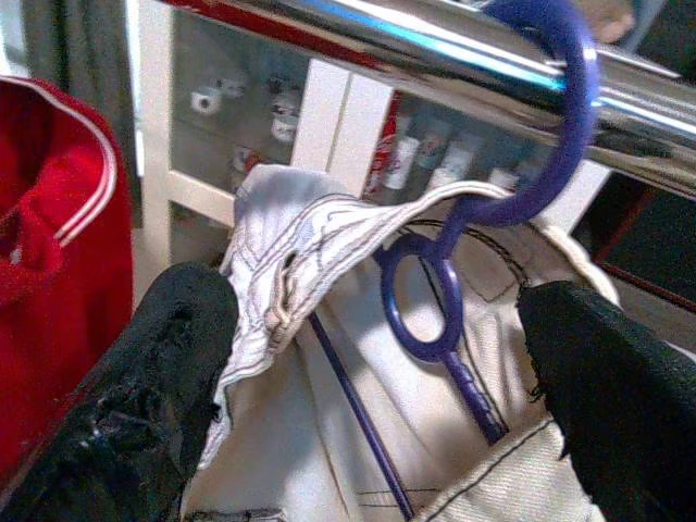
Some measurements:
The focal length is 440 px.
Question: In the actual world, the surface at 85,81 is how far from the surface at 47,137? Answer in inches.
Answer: It comes to 38.8 inches.

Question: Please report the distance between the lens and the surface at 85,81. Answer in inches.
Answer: I'd say 41.7 inches.

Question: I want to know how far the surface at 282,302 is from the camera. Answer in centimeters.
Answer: Around 13.0 centimeters.

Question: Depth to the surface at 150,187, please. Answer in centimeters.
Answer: Around 81.0 centimeters.

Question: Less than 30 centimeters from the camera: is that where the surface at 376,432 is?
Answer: Yep.

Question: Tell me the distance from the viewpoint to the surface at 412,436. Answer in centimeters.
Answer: Approximately 14.2 centimeters.

